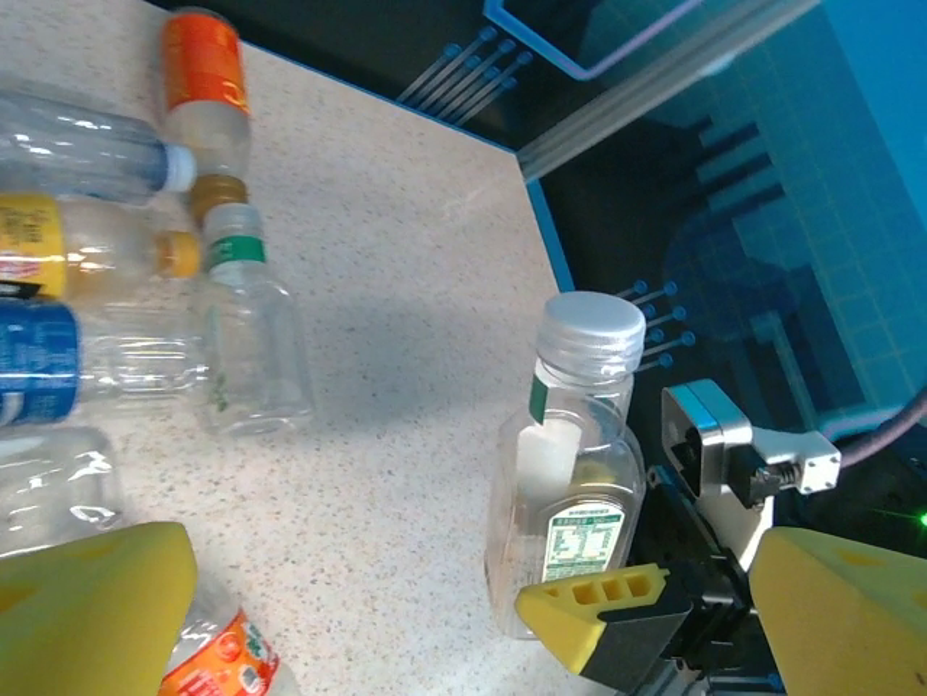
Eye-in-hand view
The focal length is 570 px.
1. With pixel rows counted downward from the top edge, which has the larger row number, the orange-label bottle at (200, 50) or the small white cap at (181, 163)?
the small white cap
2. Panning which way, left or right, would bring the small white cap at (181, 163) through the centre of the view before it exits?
left
